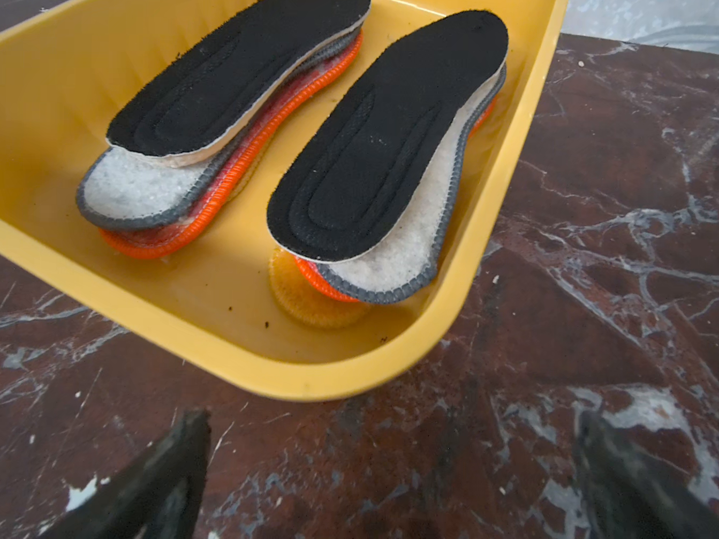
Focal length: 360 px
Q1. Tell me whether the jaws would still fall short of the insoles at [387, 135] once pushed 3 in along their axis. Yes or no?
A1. Yes

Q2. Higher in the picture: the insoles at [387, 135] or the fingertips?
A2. The insoles at [387, 135]

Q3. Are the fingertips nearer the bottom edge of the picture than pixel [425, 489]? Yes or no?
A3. No

